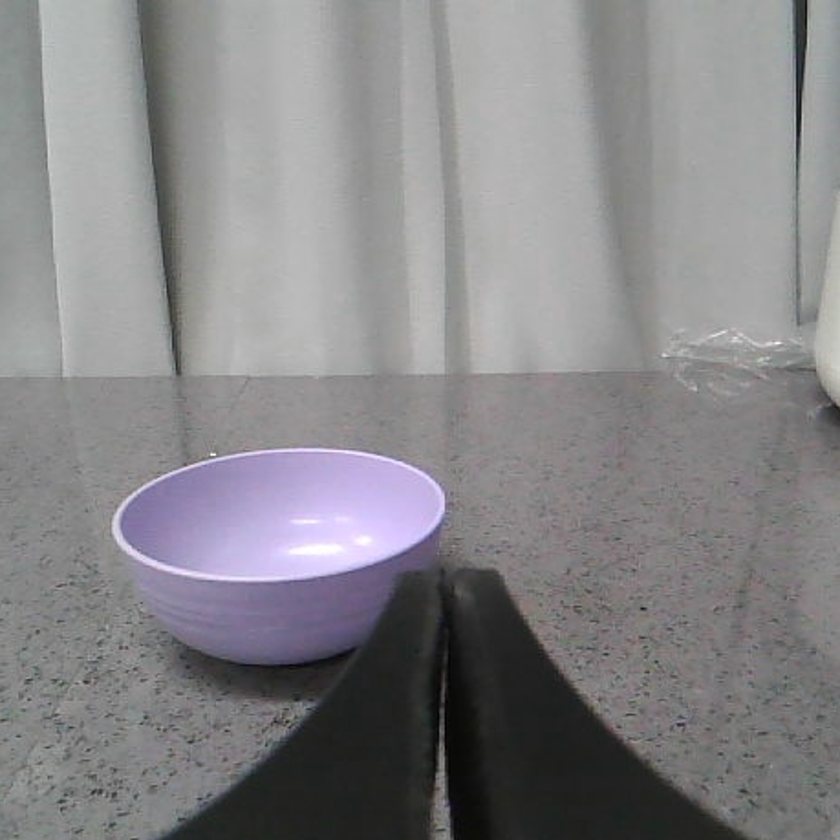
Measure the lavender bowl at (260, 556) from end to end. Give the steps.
True size ≈ 11.3 cm
Endpoints: (127, 556), (434, 556)
Size in pixels = 434 − 127 = 307 px
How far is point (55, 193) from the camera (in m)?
0.75
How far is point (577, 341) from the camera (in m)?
0.82
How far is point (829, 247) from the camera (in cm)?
66.7
